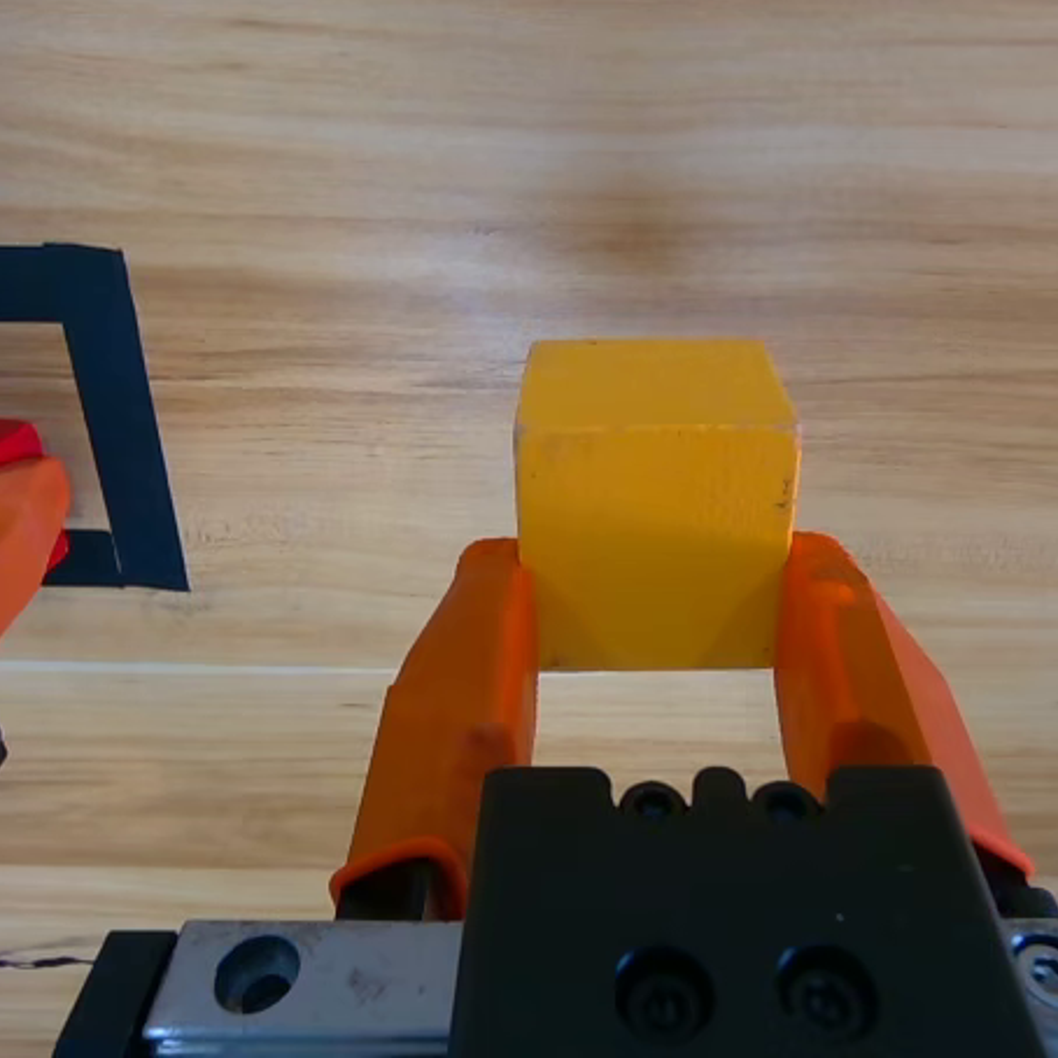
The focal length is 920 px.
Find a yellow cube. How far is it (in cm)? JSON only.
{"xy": [653, 441], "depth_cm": 12.5}
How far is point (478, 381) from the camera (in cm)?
24.8
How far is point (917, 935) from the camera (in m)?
0.068
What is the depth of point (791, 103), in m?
0.217
